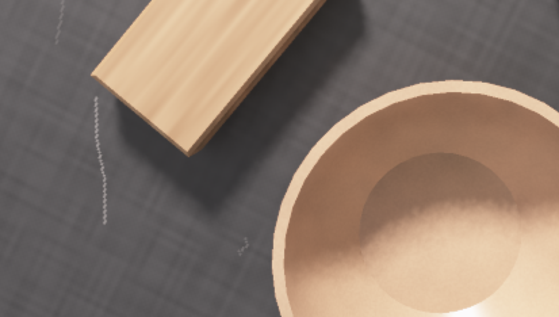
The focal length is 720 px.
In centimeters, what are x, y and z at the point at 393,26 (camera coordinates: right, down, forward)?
(3.5, -4.0, 21.5)

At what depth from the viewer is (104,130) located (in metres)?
0.229

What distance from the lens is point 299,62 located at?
220 mm

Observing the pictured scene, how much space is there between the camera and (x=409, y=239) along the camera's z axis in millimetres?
219

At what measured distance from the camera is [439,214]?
0.713 feet

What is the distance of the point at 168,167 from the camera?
228 mm

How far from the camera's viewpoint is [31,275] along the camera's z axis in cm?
23.8

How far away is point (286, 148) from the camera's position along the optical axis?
0.734ft

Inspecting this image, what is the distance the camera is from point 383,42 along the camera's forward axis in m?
0.216
